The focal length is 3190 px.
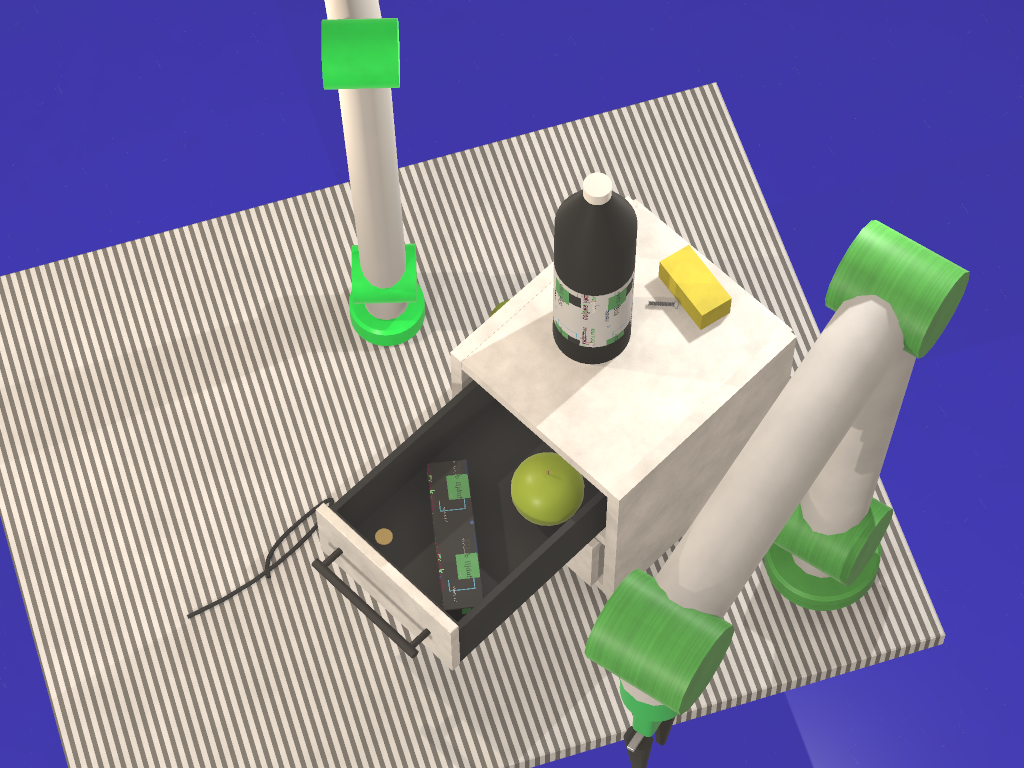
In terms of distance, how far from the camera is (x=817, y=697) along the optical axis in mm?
4405

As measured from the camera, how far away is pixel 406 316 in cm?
385.6

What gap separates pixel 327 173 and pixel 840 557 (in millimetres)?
1457

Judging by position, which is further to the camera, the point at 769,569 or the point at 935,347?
the point at 935,347

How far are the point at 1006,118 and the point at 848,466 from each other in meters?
1.497

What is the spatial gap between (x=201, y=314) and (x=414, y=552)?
0.494 meters

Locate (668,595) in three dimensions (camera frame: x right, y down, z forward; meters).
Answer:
(0.154, 0.208, 3.140)

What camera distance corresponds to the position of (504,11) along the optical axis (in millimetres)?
4940

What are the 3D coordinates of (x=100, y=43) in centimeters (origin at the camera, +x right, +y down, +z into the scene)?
(-63.3, -52.4, 491.4)

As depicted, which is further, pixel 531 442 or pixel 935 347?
pixel 935 347

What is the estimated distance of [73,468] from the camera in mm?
3801

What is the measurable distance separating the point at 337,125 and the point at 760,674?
1.482m

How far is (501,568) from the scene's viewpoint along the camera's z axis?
3578 millimetres

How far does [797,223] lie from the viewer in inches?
187.40

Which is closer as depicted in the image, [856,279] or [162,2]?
[856,279]

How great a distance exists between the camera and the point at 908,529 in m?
4.524

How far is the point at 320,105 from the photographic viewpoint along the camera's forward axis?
4.860 m
